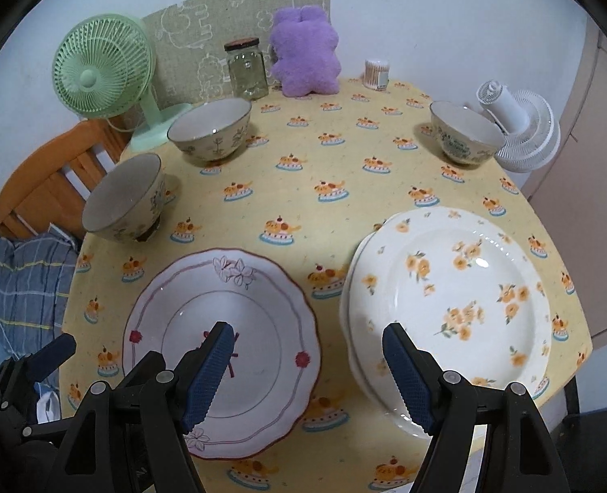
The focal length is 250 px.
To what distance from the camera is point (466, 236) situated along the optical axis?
0.205m

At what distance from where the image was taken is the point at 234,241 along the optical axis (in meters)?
0.261

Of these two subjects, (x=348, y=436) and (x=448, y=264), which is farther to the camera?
(x=448, y=264)

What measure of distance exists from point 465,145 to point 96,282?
518mm

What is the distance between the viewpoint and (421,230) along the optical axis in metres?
0.205

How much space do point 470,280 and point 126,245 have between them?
1.325 ft

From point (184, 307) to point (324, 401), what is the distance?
15.1 centimetres

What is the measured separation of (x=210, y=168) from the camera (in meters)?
0.339

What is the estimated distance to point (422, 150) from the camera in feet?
1.094

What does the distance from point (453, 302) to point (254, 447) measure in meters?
0.201

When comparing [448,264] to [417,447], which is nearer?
[417,447]

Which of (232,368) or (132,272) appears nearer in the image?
(232,368)

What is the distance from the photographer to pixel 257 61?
1.286 ft

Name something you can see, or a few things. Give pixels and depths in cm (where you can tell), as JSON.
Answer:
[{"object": "green plastic fan", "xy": [103, 69]}, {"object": "clear glass jar", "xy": [247, 69]}, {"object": "fluffy purple plush toy", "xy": [305, 51], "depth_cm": 37.8}, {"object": "white ribbed fan", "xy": [520, 130]}]

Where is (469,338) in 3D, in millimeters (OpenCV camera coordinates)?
(144, 78, 170)

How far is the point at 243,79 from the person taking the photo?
0.412 m

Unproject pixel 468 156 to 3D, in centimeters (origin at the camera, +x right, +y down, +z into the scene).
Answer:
(22.4, -12.7, 27.2)

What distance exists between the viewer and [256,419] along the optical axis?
0.489ft
